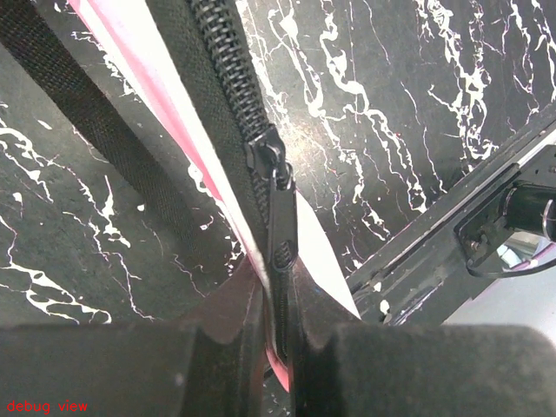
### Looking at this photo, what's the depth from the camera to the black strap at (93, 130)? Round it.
From the lens, the black strap at (93, 130) is about 30 cm away.

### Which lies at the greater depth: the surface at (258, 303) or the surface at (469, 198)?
Of the two, the surface at (258, 303) and the surface at (469, 198), the farther is the surface at (469, 198).

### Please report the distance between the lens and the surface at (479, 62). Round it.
Seen from the camera, the surface at (479, 62) lies at a depth of 44 cm.

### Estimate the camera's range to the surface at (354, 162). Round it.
The distance from the camera to the surface at (354, 162) is 40 cm.

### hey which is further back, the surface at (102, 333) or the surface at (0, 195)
Looking at the surface at (102, 333) and the surface at (0, 195), the one further back is the surface at (0, 195).

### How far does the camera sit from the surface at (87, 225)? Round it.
The photo places the surface at (87, 225) at a depth of 31 cm.

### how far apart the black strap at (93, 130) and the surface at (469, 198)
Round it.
A string stretched from the black strap at (93, 130) to the surface at (469, 198) would measure 43 cm.

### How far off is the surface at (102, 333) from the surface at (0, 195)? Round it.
The segment joining the surface at (0, 195) and the surface at (102, 333) has a length of 32 cm.

